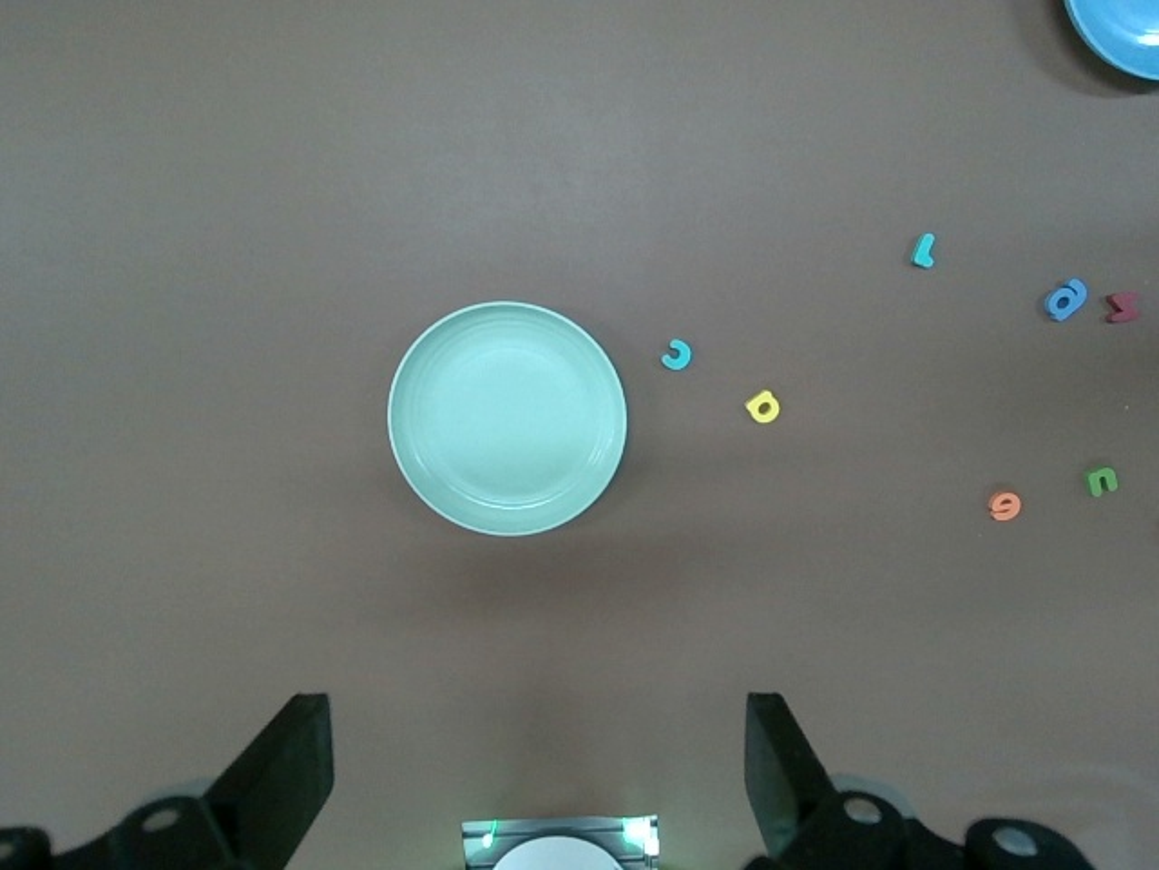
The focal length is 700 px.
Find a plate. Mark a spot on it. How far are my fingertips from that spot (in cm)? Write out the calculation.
Where the fingertips would meet: at (541, 708), depth ~ 16.4 cm
Plate: at (504, 406), depth ~ 59.8 cm
Forward = object depth - fingertip depth = 59.8 - 16.4 = 43.4 cm
Right of the fingertips ~ -5.8 cm
Down from the fingertips ~ -9.3 cm
Total distance = sqrt(forward**2 + right**2 + down**2) = sqrt(43.4**2 + (-5.8)**2 + (-9.3)**2) = 44.8 cm
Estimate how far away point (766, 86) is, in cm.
55.1
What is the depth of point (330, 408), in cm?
60.4
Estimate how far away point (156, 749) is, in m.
0.674
